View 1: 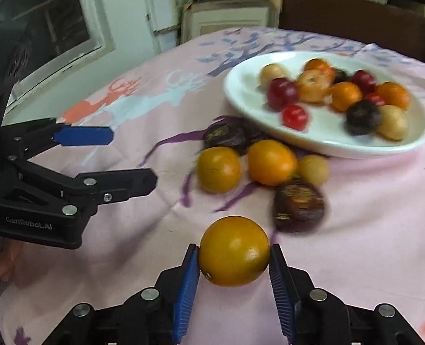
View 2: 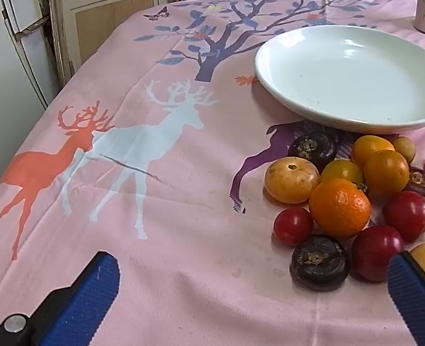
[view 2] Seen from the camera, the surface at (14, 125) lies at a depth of 48.6 inches.
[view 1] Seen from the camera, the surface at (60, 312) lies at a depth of 5.0 inches.
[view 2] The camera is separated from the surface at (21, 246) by 10.4 inches.
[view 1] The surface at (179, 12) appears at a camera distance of 52.6 inches.
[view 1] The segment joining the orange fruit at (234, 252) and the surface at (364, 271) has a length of 3.8 inches.
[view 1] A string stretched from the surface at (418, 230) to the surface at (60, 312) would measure 11.3 inches.
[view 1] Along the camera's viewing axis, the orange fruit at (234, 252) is 4.1 inches out.
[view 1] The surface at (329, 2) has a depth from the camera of 32.9 inches.
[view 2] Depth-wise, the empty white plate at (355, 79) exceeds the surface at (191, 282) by 5.8 inches.
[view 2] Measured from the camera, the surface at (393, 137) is 11.2 inches away.
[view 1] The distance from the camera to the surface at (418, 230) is 5.0 inches.
